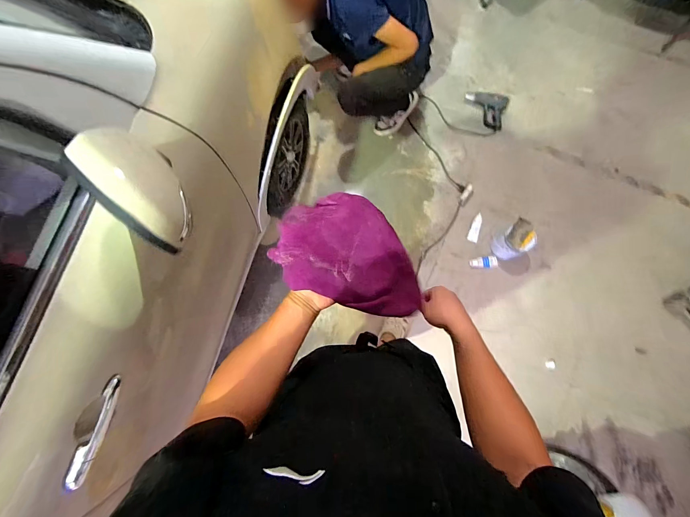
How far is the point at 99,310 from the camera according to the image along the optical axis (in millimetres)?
553

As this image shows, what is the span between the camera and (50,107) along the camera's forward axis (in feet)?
1.62

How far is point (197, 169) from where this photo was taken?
0.73 meters

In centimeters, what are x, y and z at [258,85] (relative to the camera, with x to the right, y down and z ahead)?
(-24.8, -49.7, 86.0)

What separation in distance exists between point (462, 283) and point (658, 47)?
172.9cm

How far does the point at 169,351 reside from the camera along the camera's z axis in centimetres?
90.3

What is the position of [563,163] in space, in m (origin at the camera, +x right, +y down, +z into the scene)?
(1.059, -0.461, 1.454)

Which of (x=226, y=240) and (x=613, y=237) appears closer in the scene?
(x=226, y=240)

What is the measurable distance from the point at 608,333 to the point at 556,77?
1.33 meters

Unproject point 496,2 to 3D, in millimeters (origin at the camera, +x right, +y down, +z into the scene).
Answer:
(867, -1463, 1710)

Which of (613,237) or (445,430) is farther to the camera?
(613,237)

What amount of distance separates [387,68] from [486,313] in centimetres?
116.4

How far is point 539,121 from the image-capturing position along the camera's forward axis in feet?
5.08

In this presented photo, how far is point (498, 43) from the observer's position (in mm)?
1712

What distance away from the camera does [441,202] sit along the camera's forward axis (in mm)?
1517

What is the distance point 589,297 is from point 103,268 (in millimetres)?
1768

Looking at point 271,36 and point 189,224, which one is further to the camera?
point 271,36

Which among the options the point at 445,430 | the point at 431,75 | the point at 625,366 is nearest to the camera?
the point at 445,430

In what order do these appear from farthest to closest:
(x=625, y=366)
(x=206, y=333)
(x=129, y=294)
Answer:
(x=625, y=366) > (x=206, y=333) > (x=129, y=294)

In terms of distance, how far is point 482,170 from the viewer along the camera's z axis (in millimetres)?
1521

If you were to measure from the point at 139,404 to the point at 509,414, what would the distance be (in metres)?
0.92

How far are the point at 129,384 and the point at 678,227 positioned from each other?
225.4 centimetres

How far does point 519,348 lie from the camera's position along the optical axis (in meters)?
1.36
